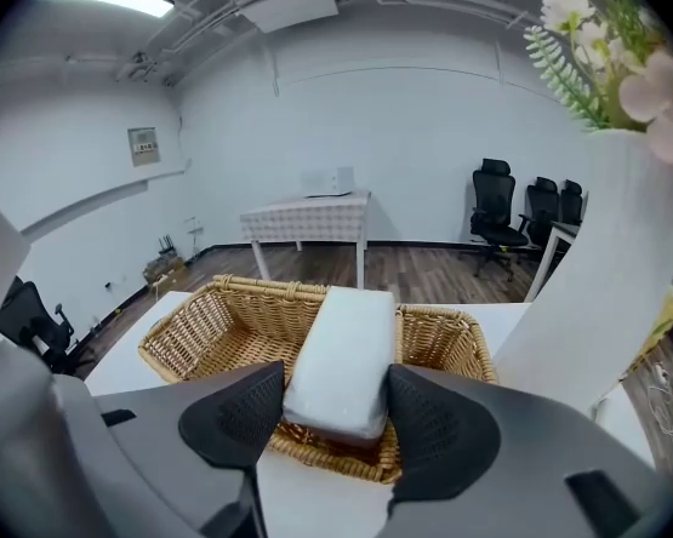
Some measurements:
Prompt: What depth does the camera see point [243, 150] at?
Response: 1.97 meters

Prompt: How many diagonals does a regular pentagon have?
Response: A regular pentagon has five diagonals.

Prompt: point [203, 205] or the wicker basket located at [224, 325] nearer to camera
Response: the wicker basket located at [224, 325]

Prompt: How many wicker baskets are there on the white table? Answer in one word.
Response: One

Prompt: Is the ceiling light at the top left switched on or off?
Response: The ceiling light is switched on.

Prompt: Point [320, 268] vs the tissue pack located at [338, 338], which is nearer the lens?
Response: the tissue pack located at [338, 338]

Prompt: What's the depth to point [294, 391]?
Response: 0.08 meters

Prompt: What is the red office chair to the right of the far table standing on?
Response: The office chair there is black, not red, and it is standing on a wood-look floor.

